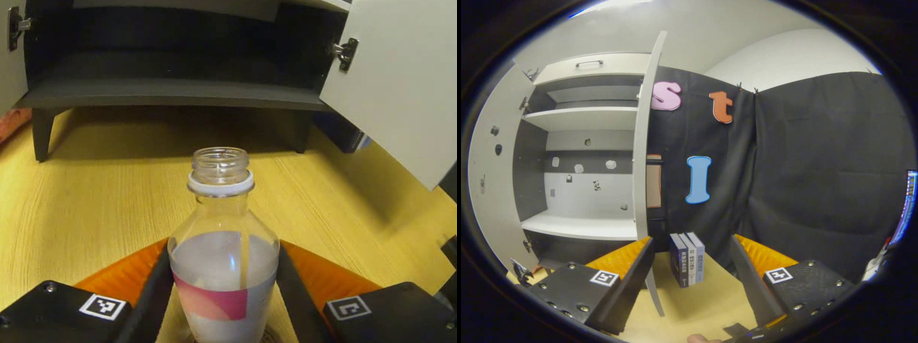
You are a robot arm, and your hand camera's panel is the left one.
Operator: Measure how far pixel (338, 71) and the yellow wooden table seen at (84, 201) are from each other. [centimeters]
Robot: 39.6 centimeters
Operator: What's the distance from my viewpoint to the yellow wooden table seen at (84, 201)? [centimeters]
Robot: 26.0 centimeters
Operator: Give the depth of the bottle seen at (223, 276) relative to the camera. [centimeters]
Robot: 10.7 centimeters
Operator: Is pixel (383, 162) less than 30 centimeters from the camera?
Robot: no
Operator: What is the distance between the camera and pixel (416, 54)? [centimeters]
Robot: 17.8 centimeters
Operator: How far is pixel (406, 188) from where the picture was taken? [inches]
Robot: 15.2 inches
